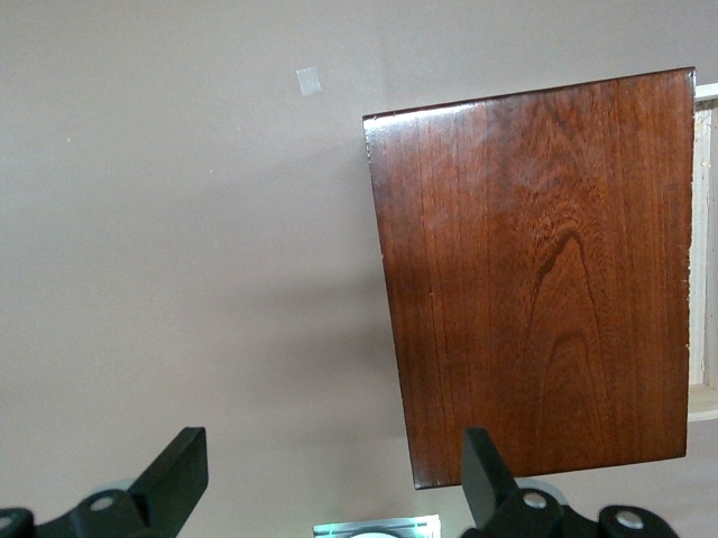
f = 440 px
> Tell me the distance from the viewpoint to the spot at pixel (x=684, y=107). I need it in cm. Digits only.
33
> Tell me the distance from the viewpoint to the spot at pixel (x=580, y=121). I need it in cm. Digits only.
34
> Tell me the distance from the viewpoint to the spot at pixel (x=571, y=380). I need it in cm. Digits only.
39
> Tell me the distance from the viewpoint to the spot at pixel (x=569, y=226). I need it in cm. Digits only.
35
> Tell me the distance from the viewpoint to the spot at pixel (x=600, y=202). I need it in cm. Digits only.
35
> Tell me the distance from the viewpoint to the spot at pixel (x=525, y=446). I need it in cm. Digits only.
40
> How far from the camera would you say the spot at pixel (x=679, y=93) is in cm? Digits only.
33
